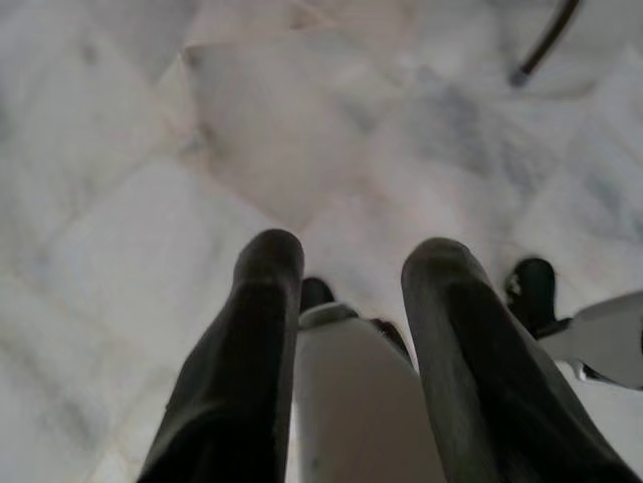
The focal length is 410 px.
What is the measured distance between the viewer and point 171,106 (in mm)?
641

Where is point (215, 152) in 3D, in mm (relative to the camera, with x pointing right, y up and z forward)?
(-166, 134, 637)

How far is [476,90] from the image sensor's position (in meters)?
0.635

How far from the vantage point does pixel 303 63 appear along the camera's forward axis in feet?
2.093

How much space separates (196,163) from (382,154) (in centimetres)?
28.9

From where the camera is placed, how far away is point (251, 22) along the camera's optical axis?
642mm

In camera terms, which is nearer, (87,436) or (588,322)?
(588,322)

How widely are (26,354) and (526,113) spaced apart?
2.843ft

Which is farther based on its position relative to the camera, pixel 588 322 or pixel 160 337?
pixel 160 337

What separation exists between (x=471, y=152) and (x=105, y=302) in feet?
2.017

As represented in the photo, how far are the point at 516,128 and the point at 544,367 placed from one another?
0.655 metres

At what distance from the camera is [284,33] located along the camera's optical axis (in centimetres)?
64.0

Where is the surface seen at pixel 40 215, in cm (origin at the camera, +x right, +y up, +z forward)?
(-44.2, 3.6, 64.2)

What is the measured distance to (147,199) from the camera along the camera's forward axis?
638 millimetres

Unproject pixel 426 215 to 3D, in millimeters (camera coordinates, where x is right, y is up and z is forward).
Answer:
(161, 36, 633)

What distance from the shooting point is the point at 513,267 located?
633 mm

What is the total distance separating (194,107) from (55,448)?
57.3 centimetres

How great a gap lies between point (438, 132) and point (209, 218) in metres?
0.379

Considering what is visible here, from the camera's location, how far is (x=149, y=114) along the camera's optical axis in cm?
64.1

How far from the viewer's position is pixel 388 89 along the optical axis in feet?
2.086

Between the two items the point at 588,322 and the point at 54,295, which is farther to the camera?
the point at 54,295
